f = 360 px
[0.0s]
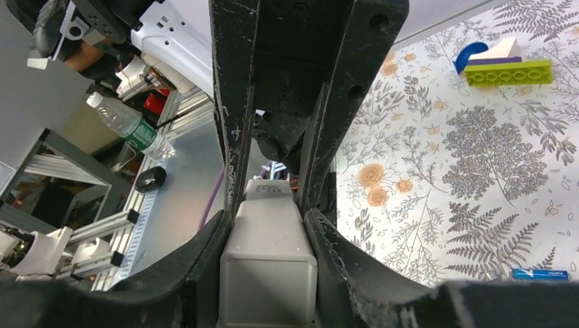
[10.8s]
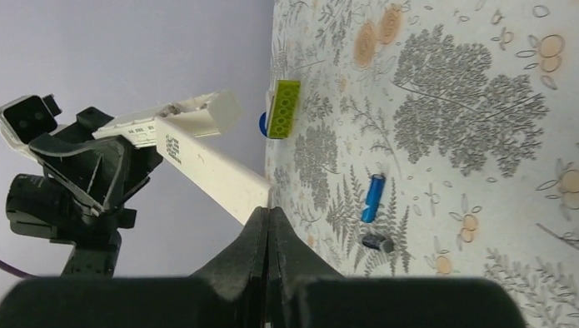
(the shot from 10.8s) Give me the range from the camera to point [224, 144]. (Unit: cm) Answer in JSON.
{"result_cm": 79.9}

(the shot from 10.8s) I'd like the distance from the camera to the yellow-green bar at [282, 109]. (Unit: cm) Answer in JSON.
{"result_cm": 52.7}

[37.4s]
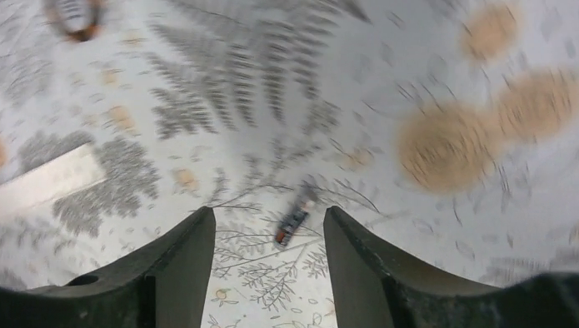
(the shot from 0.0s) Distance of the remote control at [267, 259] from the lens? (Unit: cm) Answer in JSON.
{"result_cm": 10.3}

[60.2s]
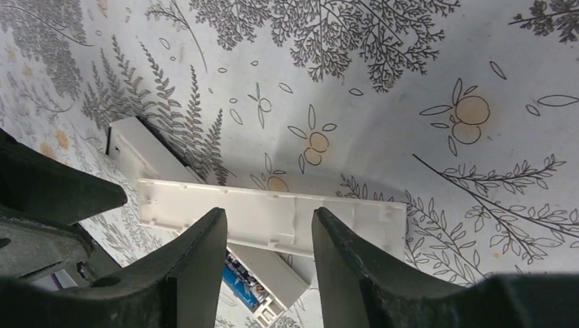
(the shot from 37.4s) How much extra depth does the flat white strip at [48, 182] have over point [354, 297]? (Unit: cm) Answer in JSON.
{"result_cm": 17.3}

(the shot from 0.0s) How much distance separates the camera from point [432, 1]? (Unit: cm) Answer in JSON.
{"result_cm": 69.0}

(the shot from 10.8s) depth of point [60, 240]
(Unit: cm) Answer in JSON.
{"result_cm": 41.1}

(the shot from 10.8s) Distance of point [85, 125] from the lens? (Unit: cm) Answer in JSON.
{"result_cm": 36.8}

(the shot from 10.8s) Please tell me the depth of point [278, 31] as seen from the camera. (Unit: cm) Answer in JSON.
{"result_cm": 62.7}

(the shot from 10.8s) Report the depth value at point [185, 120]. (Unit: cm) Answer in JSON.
{"result_cm": 24.5}

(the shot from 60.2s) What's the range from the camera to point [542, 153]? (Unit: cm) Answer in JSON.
{"result_cm": 11.3}

